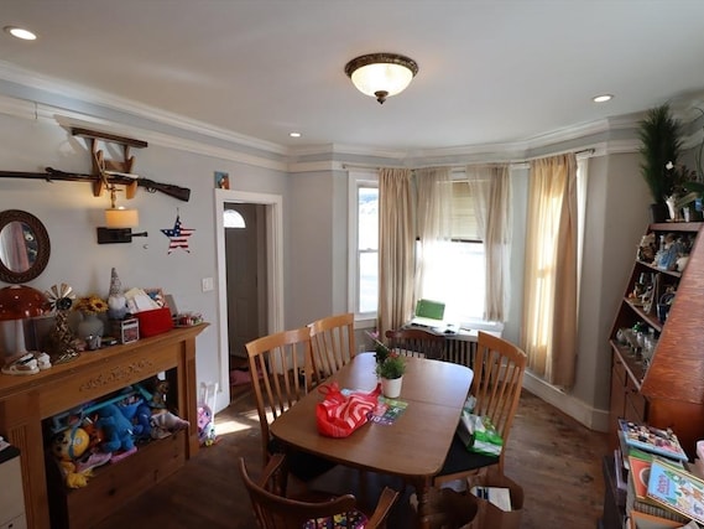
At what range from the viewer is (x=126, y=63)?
6.36 ft

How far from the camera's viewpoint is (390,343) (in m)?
3.82

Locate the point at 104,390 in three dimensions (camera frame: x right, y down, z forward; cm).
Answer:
(-141, 72, 216)

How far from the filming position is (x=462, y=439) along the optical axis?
1937mm

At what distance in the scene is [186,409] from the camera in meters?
2.71

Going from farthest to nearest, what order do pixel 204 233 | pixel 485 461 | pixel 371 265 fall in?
pixel 371 265
pixel 204 233
pixel 485 461

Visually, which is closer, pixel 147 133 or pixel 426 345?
pixel 147 133

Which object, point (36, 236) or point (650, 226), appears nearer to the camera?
point (36, 236)

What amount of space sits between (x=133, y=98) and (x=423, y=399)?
8.45 ft

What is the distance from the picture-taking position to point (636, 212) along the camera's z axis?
2921 millimetres

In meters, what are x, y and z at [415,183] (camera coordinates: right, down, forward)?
(0.68, -0.87, 4.14)

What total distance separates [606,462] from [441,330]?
181 cm

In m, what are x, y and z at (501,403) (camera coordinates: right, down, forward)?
(0.85, 0.79, 2.19)

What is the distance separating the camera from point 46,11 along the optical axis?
1.49 m

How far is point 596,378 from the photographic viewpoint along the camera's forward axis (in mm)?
3130

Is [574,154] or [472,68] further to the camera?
[574,154]

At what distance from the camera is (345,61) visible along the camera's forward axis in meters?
1.91

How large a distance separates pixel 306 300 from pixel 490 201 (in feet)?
6.98

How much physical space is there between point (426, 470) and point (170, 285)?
2272mm

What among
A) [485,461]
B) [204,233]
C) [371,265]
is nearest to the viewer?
[485,461]

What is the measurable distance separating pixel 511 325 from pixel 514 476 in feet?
5.68

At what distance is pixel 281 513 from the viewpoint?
1158mm

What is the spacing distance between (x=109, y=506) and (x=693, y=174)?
13.6 ft
